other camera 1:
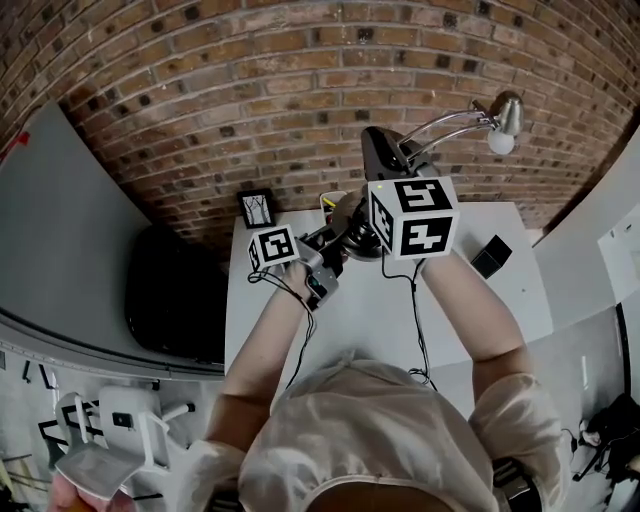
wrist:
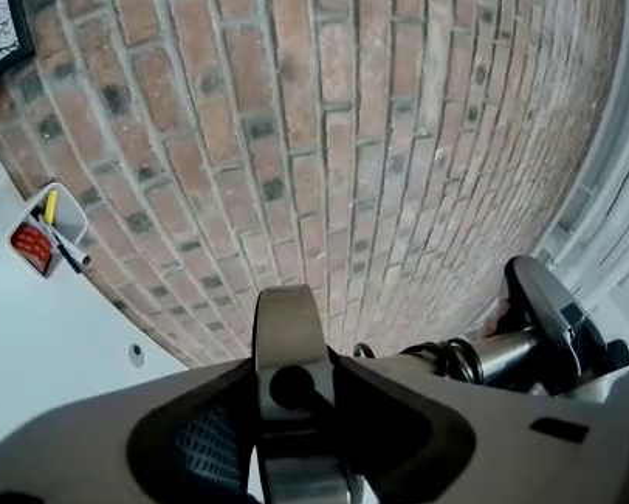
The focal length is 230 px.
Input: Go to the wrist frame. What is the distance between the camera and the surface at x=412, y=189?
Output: 468 mm
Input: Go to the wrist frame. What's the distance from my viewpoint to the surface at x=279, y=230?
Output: 432 mm
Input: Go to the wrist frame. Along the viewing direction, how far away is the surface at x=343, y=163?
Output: 375 mm
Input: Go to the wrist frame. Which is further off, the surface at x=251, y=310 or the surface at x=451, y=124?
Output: The surface at x=251, y=310
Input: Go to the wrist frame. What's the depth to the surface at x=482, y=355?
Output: 131 mm
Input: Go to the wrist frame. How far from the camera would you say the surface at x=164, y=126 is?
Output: 247 mm
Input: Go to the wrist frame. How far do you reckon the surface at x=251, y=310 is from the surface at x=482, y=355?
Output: 537 mm
